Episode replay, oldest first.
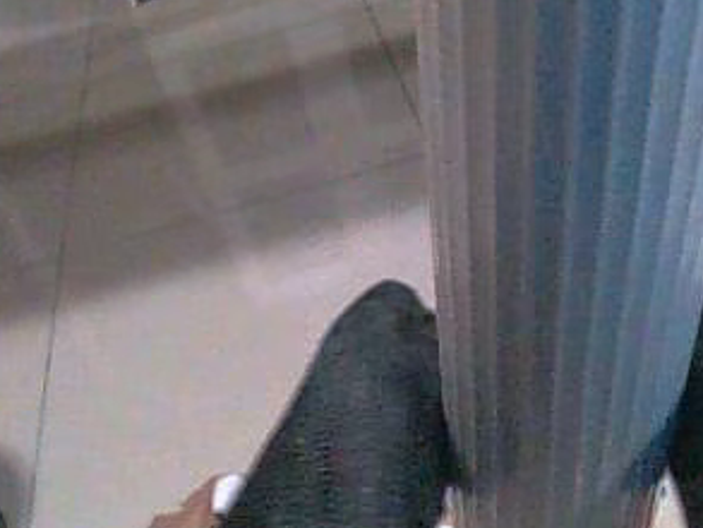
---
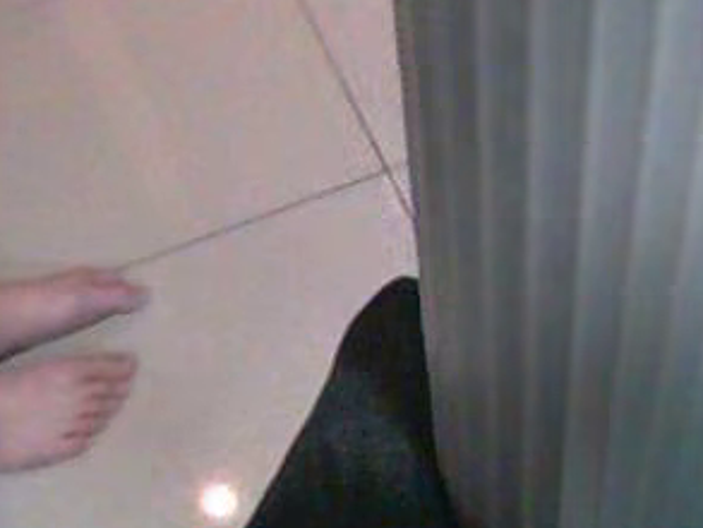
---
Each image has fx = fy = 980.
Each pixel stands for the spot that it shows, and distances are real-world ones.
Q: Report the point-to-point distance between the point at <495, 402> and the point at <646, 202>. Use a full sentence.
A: As the crow flies, the point at <495, 402> to the point at <646, 202> is 1.6 centimeters.
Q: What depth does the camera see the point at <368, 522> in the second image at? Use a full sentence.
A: The point at <368, 522> in the second image has a depth from the camera of 6.4 centimeters.
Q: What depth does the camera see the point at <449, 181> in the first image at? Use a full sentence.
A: Looking through the camera, the point at <449, 181> in the first image is about 6.6 centimeters away.
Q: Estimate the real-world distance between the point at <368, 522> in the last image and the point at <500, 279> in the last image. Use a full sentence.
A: The straight-line distance between the point at <368, 522> in the last image and the point at <500, 279> in the last image is 2.0 centimeters.
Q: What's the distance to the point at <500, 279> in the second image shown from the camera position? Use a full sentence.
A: Seen from the camera, the point at <500, 279> in the second image shown lies at a depth of 5.5 centimeters.
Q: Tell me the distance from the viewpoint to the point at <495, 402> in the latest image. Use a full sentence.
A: The point at <495, 402> in the latest image has a depth from the camera of 5.9 centimeters.
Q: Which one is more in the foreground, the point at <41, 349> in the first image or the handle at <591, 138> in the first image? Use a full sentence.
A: Of the point at <41, 349> in the first image and the handle at <591, 138> in the first image, the lower depth value goes to the handle at <591, 138> in the first image.
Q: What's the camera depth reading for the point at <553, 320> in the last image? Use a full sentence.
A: The point at <553, 320> in the last image is at a depth of 5.4 centimeters.
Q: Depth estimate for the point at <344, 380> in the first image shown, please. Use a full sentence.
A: Along the camera's viewing axis, the point at <344, 380> in the first image shown is 8.0 centimeters out.
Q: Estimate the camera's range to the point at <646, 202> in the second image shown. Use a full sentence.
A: From where the picture was taken, the point at <646, 202> in the second image shown is about 5.0 centimeters away.
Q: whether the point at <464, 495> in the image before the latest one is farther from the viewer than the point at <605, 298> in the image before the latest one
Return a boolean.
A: true
